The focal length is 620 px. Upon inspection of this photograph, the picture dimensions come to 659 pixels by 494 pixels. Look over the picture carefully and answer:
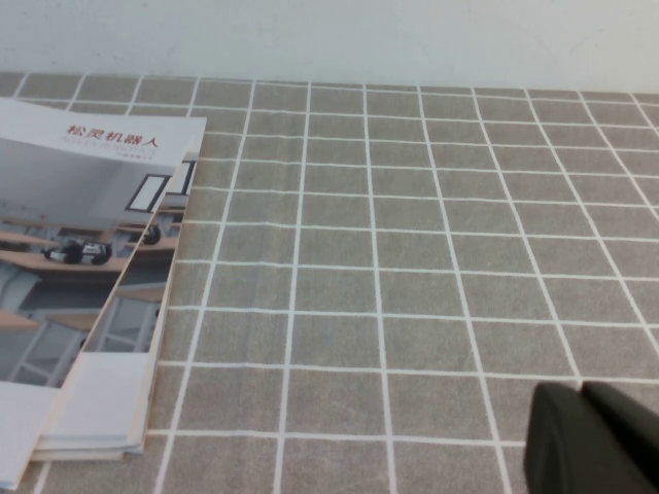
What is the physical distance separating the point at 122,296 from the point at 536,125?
35.8 cm

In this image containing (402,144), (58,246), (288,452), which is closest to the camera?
(288,452)

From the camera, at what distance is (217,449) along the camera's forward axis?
27.6 centimetres

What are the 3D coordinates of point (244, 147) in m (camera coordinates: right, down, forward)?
(-0.061, -0.084, 0.461)

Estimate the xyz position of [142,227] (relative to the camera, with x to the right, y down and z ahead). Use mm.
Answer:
(-113, -20, 384)

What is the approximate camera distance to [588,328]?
0.35m

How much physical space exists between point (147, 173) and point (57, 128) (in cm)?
9.0

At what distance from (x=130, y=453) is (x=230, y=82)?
0.35 m

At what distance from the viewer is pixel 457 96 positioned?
1.780 feet

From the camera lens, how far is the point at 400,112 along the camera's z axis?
0.52 meters

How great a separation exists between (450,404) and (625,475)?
0.23m

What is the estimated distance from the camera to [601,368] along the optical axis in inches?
12.86

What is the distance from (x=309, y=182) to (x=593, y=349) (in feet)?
0.69

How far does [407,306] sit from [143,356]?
143 millimetres

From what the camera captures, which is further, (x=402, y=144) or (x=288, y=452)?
(x=402, y=144)

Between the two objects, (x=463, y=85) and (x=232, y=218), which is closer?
(x=232, y=218)

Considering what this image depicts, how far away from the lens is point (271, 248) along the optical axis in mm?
379

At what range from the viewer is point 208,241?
38.1cm

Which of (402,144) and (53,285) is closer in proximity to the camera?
(53,285)

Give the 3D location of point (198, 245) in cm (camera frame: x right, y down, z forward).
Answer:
(-7.8, -0.9, 37.8)

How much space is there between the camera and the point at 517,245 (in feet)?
1.31

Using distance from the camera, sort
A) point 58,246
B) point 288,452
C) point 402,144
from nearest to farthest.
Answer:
1. point 288,452
2. point 58,246
3. point 402,144

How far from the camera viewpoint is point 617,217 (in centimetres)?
42.7
